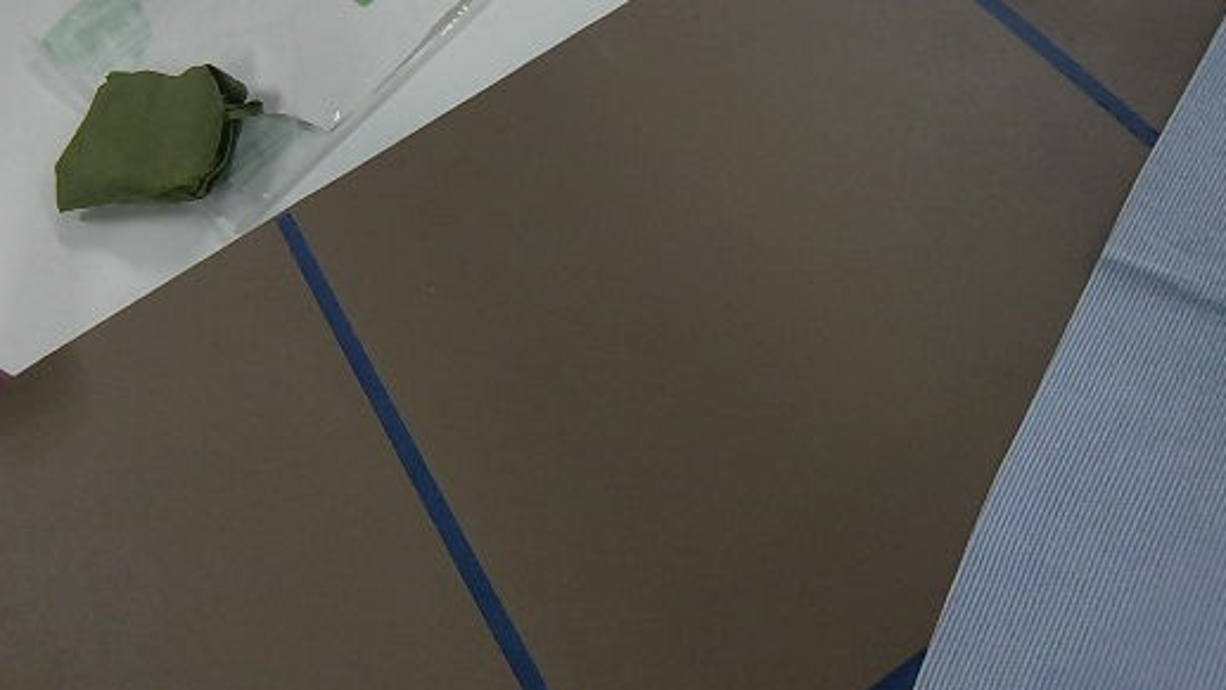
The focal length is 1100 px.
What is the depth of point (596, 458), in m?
0.536
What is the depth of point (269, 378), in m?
0.591
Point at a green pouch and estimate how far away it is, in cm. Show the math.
Pixel: (152, 141)
Edges: (69, 142), (237, 129)
Span in pixels = √((237 − 69)² + (142 − 129)²) = 169 px
Physical span ≈ 12.6 cm
Distance from the camera = focal length × physical span / span in pixels = 1100 × 12.6 / 169 = 82.0 cm
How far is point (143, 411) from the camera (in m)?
0.594
